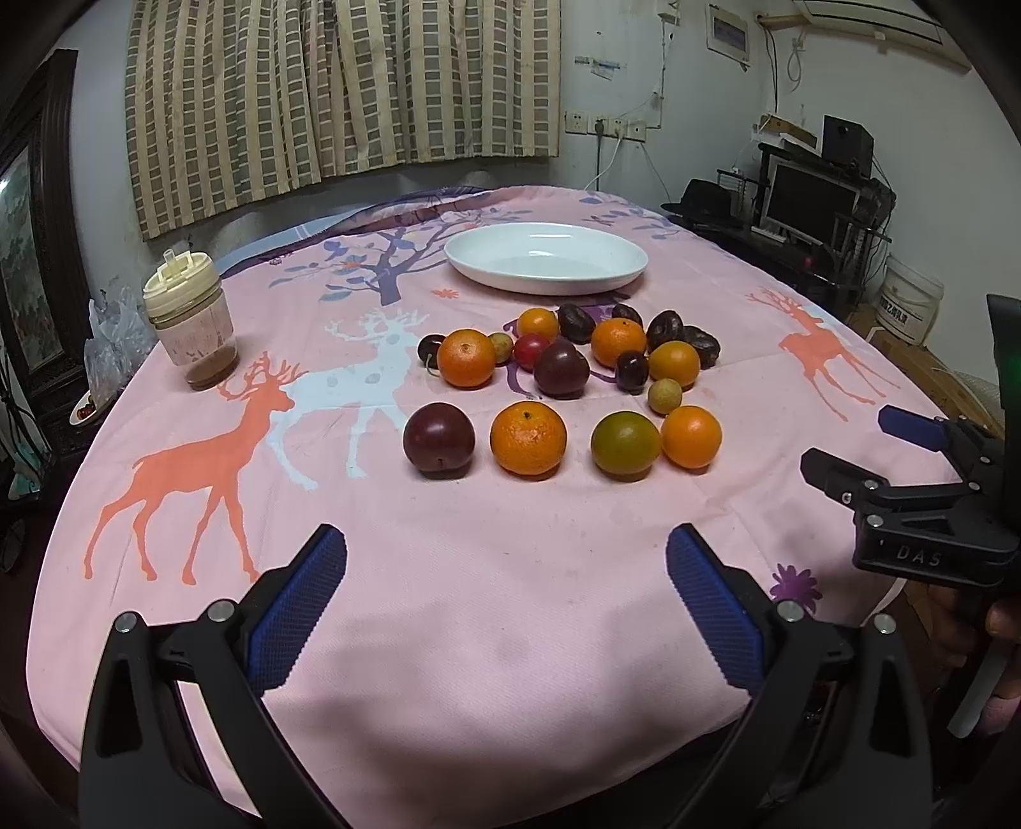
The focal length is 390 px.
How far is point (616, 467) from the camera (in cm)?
21.2
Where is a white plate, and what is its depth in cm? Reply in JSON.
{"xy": [522, 257], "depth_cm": 50.9}
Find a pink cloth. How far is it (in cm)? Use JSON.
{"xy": [505, 654], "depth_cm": 14.2}
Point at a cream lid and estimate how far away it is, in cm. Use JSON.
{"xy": [182, 277], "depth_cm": 24.4}
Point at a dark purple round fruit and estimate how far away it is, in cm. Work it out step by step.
Location: (438, 433)
Opposite edges: (402, 441), (474, 432)
Size in the image = sqrt((474 - 402)^2 + (441 - 432)^2) = 73 px
Real size: about 4.0 cm
Distance from the camera = focal length * real size / size in the image = 390 * 4.0 / 73 = 21.4 cm
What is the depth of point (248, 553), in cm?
18.0
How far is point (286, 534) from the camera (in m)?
0.192
